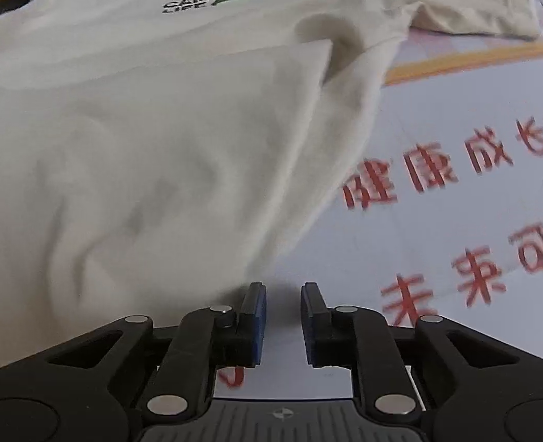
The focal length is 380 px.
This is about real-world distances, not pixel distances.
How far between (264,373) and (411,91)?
17.7cm

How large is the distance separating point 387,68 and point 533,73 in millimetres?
112

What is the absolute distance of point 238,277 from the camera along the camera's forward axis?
14.8cm

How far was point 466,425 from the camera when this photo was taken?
4.9cm

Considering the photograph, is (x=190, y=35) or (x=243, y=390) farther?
(x=190, y=35)

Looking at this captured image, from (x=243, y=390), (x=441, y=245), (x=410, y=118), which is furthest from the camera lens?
(x=410, y=118)

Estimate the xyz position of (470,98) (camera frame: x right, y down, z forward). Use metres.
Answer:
(0.122, -0.073, 0.205)

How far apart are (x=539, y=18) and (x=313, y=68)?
0.747 ft

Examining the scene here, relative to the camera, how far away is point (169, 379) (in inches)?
2.51

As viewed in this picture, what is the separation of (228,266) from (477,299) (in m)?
0.111

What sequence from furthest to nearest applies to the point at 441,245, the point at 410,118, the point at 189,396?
the point at 410,118 → the point at 441,245 → the point at 189,396

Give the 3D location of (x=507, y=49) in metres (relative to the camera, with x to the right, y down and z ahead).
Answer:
(0.171, -0.121, 0.221)

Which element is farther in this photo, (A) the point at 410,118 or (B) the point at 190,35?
(B) the point at 190,35

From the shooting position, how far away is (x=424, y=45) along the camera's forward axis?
0.760ft

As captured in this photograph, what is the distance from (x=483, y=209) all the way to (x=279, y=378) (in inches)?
4.99

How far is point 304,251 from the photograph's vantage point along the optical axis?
6.60 inches

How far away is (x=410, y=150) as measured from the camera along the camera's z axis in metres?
0.194

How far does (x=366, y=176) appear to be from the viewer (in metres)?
0.187

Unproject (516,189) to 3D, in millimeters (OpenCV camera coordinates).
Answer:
(130, -15, 175)

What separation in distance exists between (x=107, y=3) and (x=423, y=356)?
412 millimetres

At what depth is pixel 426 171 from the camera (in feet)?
0.615

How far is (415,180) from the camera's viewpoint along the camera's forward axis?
0.186m
